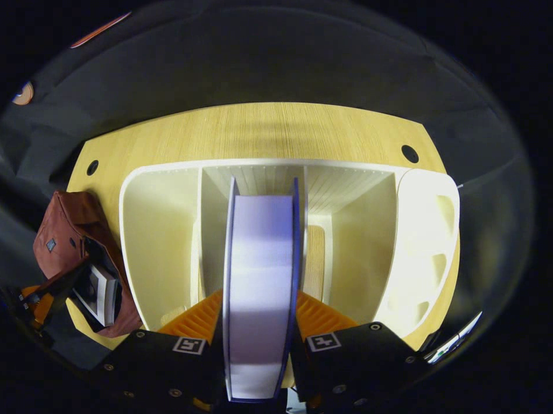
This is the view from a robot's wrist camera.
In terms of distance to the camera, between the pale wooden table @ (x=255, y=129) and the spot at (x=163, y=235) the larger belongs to the pale wooden table @ (x=255, y=129).
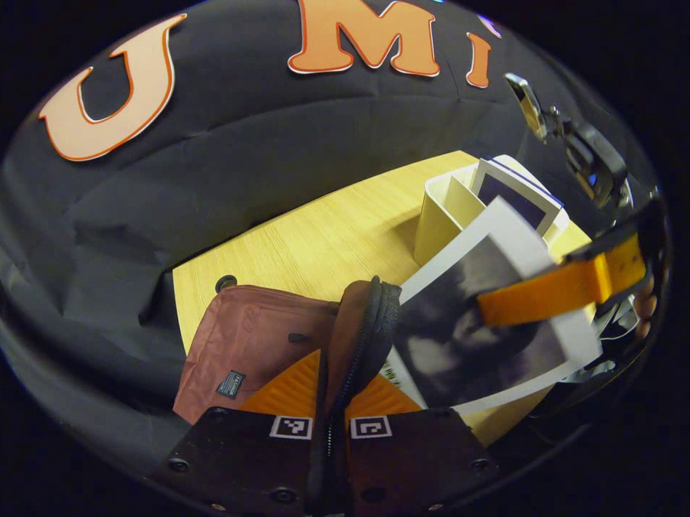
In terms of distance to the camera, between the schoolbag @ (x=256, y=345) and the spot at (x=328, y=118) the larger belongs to the spot at (x=328, y=118).
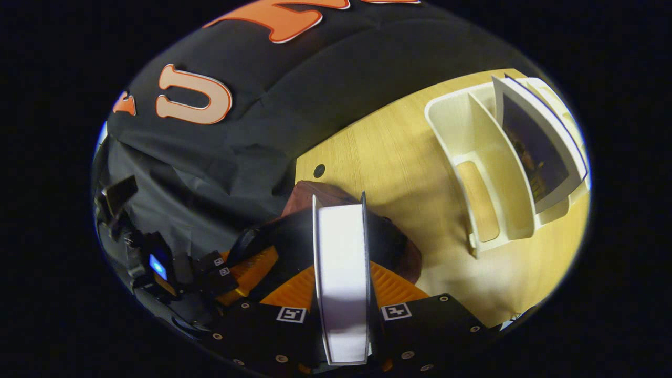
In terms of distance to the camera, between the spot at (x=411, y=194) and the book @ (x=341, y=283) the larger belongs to the spot at (x=411, y=194).
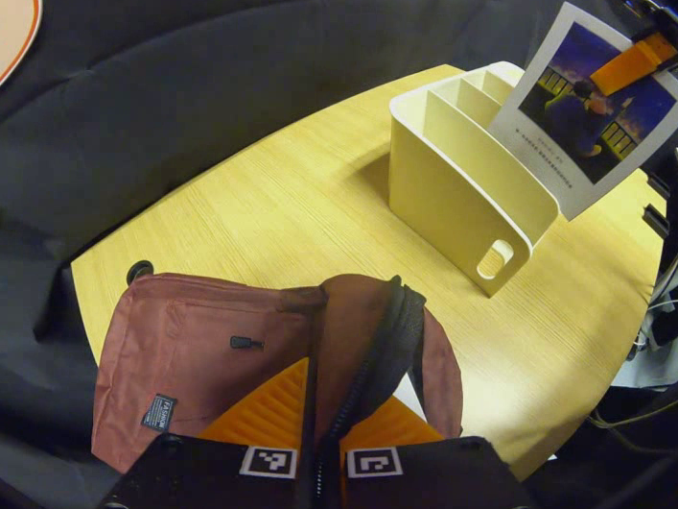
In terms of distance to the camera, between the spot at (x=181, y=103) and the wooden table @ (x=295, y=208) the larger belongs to the wooden table @ (x=295, y=208).
